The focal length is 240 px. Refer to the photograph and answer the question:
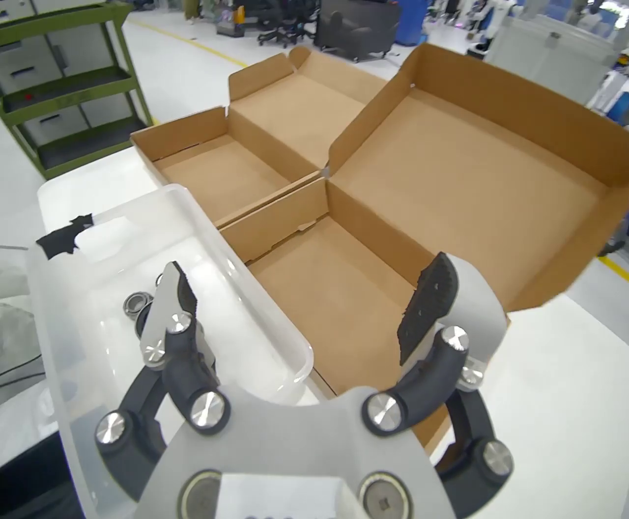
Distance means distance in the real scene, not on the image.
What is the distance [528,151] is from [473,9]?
7405 mm

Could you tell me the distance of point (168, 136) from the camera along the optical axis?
1.582 feet

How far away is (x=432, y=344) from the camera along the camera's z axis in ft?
0.246

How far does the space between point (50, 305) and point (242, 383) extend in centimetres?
22.6

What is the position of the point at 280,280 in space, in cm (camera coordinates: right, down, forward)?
(-3.8, 4.4, 35.3)

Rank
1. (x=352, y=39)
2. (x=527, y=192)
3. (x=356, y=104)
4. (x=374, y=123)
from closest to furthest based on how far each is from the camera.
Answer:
(x=527, y=192) < (x=374, y=123) < (x=356, y=104) < (x=352, y=39)

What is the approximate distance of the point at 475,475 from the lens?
5.7 centimetres

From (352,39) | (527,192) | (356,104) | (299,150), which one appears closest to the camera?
(527,192)

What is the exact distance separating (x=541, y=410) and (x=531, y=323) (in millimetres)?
121

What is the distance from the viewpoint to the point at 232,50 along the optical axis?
296.8cm

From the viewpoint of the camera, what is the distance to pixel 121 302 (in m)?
0.324

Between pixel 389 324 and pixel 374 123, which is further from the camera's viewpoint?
pixel 374 123

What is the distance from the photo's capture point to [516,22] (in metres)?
1.665

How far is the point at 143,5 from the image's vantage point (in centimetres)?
406.9

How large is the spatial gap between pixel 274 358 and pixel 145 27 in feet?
18.339

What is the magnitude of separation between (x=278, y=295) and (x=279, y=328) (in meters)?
0.101

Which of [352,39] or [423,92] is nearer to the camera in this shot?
[423,92]

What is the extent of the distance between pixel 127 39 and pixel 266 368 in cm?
489.7

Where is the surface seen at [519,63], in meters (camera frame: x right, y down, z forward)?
(1.862, -1.629, 1.799)

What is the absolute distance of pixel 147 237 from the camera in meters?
0.343

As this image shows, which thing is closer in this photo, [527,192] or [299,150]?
[527,192]

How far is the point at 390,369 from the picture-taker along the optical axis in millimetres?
290

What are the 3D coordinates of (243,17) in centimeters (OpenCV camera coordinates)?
(-90.8, -346.8, 328.1)
